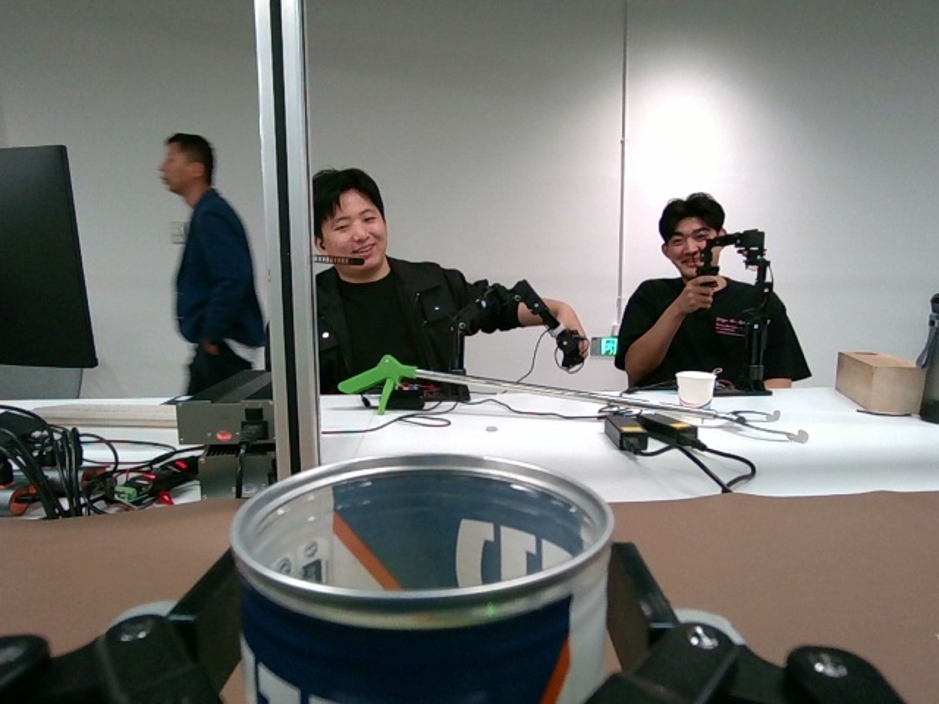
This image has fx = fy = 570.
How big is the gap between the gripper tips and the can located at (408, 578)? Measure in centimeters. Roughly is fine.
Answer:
2
